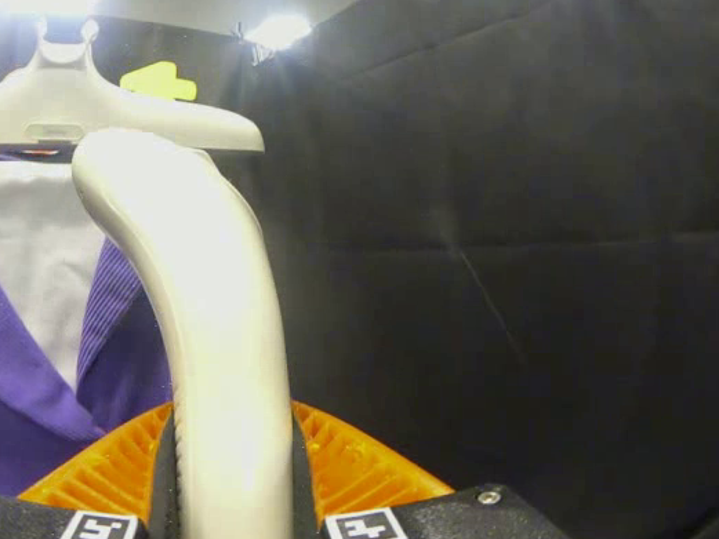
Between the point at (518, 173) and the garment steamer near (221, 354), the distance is 585 mm.
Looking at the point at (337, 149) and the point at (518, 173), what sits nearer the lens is the point at (518, 173).
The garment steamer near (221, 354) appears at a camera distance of 115 mm.
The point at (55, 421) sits 240 mm from the camera.
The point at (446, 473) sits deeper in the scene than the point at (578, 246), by 139 mm.
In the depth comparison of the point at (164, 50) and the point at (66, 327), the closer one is the point at (66, 327).
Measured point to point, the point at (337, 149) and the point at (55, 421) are 803 mm apart.
